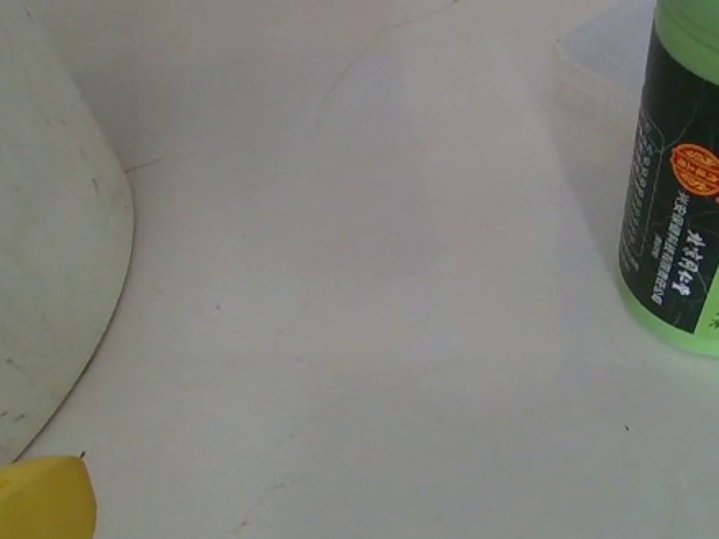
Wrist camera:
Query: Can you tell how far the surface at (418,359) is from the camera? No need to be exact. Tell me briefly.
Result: Around 7 in.
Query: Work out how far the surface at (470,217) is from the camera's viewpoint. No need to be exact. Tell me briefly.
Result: The camera is 8 in from the surface at (470,217).
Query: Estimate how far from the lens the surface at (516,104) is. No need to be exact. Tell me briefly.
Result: It's about 9 in away.
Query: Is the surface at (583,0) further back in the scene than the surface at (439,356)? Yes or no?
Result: Yes.
